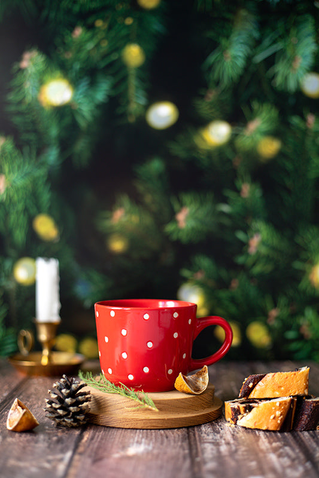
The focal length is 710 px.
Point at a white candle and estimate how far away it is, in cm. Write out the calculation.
Location: (47, 290)
Endpoints: (46, 259), (48, 321)
Size in pixels = √((48 − 46)² + (321 − 259)²) = 62 px
Real size ≈ 7.4 cm
Distance from the camera = focal length × real size / size in pixels = 710 × 7.4 / 62 = 84.7 cm
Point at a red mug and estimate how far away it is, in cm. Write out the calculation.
Location: (152, 342)
Endpoints: (98, 342), (231, 340)
Size in pixels = √((231 − 98)² + (342 − 340)²) = 133 px
Real size ≈ 12.2 cm
Distance from the camera = focal length × real size / size in pixels = 710 × 12.2 / 133 = 65.1 cm
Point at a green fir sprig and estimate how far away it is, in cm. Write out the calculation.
Location: (117, 389)
Endpoints: (78, 373), (158, 410)
Size in pixels = √((158 − 78)² + (410 − 373)²) = 88 px
Real size ≈ 8.0 cm
Distance from the camera = focal length × real size / size in pixels = 710 × 8.0 / 88 = 64.5 cm
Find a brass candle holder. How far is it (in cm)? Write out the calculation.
Location: (46, 355)
Endpoints: (18, 343), (79, 366)
Size in pixels = √((79 − 18)² + (366 − 343)²) = 65 px
Real size ≈ 7.7 cm
Distance from the camera = focal length × real size / size in pixels = 710 × 7.7 / 65 = 84.1 cm
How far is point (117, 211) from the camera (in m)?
0.897
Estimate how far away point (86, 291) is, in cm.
89.2
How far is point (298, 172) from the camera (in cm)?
90.4
